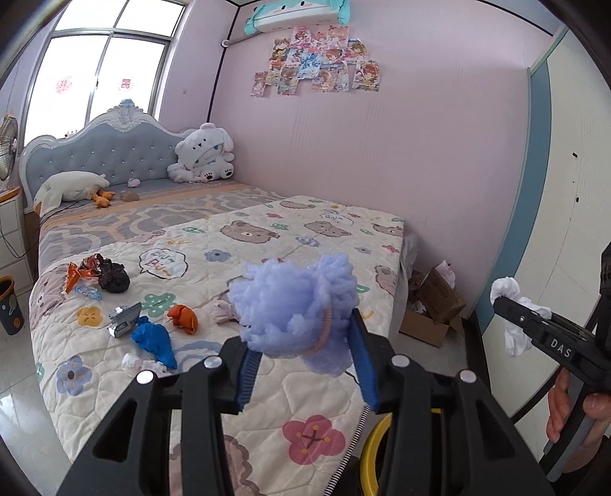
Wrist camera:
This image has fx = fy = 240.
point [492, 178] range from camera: 115 centimetres.
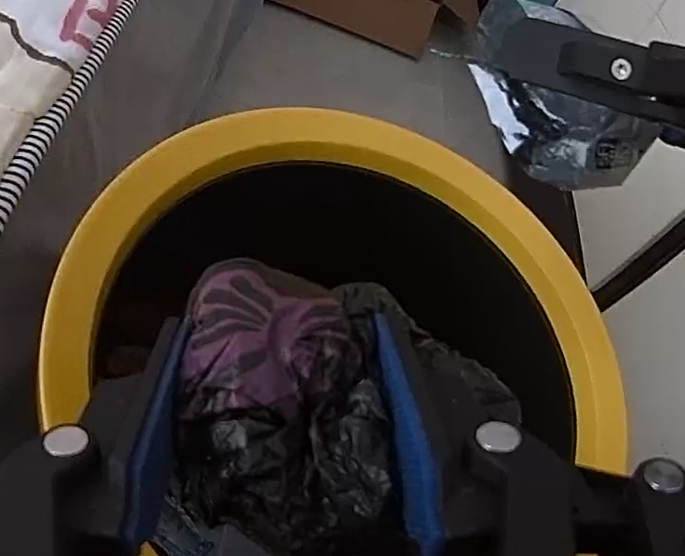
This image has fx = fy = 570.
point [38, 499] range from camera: 6 centimetres.
